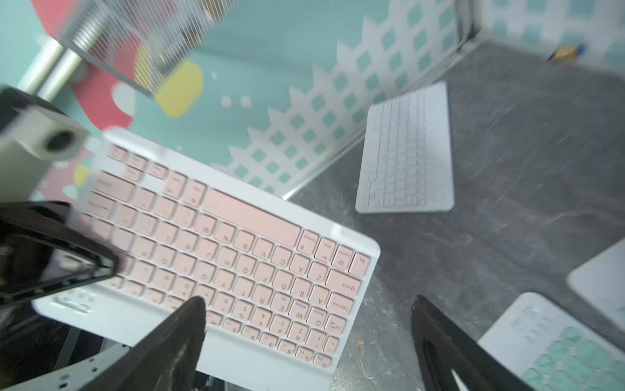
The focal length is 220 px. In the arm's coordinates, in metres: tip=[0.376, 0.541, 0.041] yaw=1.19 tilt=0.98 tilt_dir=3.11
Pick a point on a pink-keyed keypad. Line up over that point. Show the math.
Pink-keyed keypad: at (274, 277)
Where the gripper would land: (394, 302)
Error right in the picture ≈ -0.079 m
Error up in the picture ≈ 0.022 m
Picture right, in the arm's axes = (cos(yaw), sin(yaw)) = (cos(1.19), sin(1.19)) = (0.372, 0.928)
Picture up, in the arm's axes = (-sin(yaw), cos(yaw)) = (-0.928, 0.372)
Move = error right * picture right + error up * picture up = -0.079 * (0.372, 0.928) + 0.022 * (-0.928, 0.372) = (-0.050, -0.065) m
New position = tip + move = (0.376, 0.541) + (-0.050, -0.065) = (0.326, 0.476) m
Distance to move = sqrt((-0.050)^2 + (-0.065)^2) = 0.082 m
Lined up to begin with (within 0.02 m)? 0.082 >= 0.02, so no
